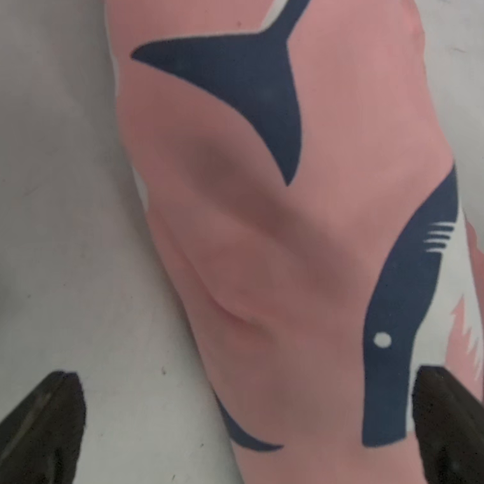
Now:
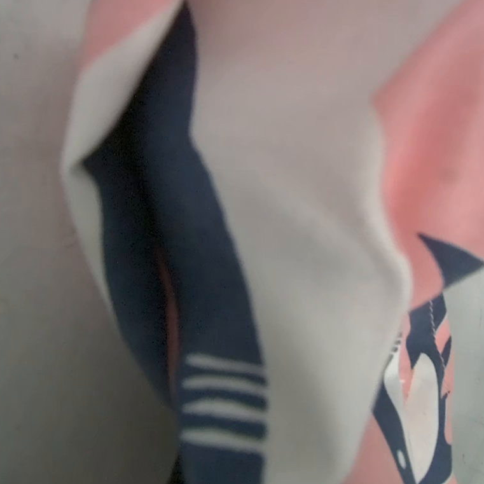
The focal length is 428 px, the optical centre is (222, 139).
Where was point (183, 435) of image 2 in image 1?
moved
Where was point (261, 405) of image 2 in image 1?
moved
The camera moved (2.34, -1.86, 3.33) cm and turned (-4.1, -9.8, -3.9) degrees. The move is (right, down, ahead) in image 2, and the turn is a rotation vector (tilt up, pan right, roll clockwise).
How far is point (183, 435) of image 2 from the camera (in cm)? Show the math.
Same point in image 1: it moved, so can't triangulate
Estimated depth: about 6.4 cm
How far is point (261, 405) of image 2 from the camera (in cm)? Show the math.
Same point in image 1: it moved, so can't triangulate
Estimated depth: about 6.3 cm
